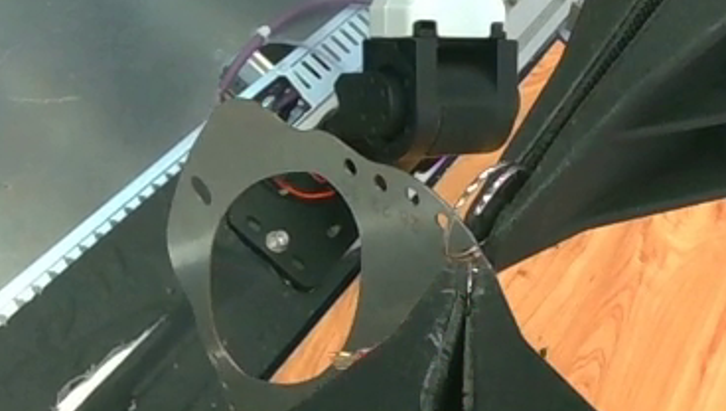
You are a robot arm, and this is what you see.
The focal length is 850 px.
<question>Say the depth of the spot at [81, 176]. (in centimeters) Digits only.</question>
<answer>50.4</answer>
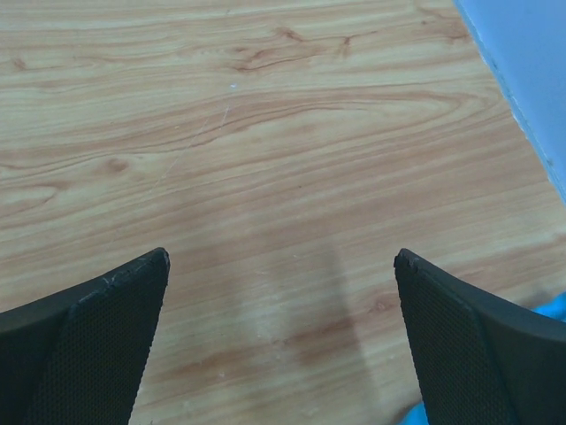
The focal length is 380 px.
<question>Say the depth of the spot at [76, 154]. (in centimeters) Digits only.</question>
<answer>20.4</answer>
